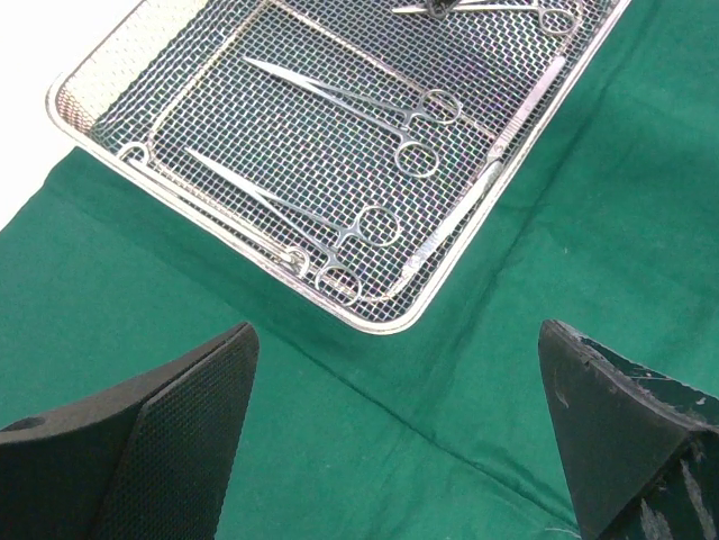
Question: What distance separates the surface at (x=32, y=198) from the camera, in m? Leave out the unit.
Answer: 0.348

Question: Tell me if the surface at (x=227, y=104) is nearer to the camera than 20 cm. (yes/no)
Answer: No.

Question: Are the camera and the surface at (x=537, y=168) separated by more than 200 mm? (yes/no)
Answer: Yes.

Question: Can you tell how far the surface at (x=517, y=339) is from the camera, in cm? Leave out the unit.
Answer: 31.5

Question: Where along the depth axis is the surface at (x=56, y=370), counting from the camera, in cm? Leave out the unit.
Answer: 32.0

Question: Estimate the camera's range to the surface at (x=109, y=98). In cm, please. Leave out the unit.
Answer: 33.5

